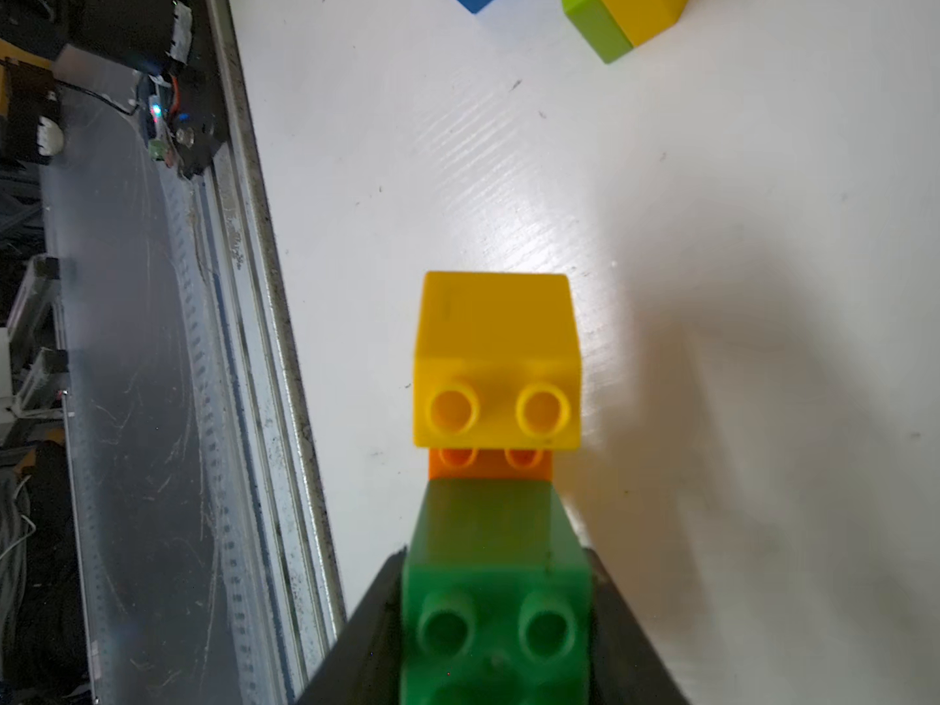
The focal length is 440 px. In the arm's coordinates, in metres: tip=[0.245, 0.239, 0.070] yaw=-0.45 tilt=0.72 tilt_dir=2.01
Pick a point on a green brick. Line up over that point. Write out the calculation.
Green brick: at (587, 12)
Going straight down, the gripper lands at: (586, 488)
Gap right in the picture ~ 0.004 m
Gap up in the picture ~ 0.135 m
Picture right, in the arm's axes = (cos(yaw), sin(yaw)) = (cos(-0.45), sin(-0.45)) = (0.900, -0.435)
Picture up, in the arm's axes = (-sin(yaw), cos(yaw)) = (0.435, 0.900)
Move = gap right * picture right + gap up * picture up = 0.004 * (0.900, -0.435) + 0.135 * (0.435, 0.900) = (0.062, 0.120) m
Goal = tip + move = (0.245, 0.239) + (0.062, 0.120) = (0.307, 0.359) m
Length of the move = sqrt(0.062**2 + 0.120**2) = 0.135 m
Already lined up (within 0.02 m)? 0.135 >= 0.02, so no
